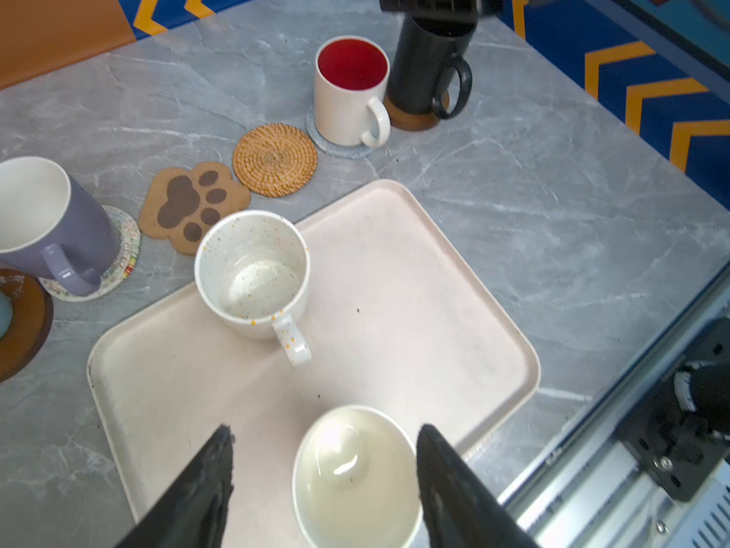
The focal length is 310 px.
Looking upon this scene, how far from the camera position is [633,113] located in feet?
1.804

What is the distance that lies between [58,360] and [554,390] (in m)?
0.496

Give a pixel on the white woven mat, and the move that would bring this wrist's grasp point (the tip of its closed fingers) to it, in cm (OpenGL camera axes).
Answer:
(122, 256), offset (-25.1, 6.7, -20.8)

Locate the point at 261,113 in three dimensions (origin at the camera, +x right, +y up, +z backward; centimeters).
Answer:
(-14.5, 20.8, -40.7)

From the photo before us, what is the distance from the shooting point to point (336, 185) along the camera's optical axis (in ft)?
1.270

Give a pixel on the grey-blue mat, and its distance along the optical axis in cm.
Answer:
[338, 150], 39.9 cm

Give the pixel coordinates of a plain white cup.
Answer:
[354,470]

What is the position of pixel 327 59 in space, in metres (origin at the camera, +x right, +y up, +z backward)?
(-0.046, 0.236, -0.355)

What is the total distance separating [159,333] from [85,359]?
72 mm

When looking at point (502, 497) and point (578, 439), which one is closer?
point (502, 497)

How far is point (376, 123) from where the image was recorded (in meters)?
0.374

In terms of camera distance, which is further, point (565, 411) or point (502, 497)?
point (565, 411)

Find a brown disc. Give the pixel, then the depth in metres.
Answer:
[23, 328], 0.258 metres

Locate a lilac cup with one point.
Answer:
[28, 218]

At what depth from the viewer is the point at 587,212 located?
43.4 centimetres

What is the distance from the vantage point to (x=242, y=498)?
257 millimetres

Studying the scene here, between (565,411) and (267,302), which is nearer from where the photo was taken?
(267,302)

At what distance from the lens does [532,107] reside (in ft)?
1.608

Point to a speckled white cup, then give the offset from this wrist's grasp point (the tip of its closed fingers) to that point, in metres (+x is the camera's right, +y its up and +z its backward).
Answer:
(252, 275), offset (-0.108, 0.048, -0.222)

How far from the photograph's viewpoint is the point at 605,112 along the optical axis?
0.508m

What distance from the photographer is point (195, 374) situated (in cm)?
28.1

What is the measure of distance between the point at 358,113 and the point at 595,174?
0.339 meters

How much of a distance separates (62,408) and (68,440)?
2.8cm
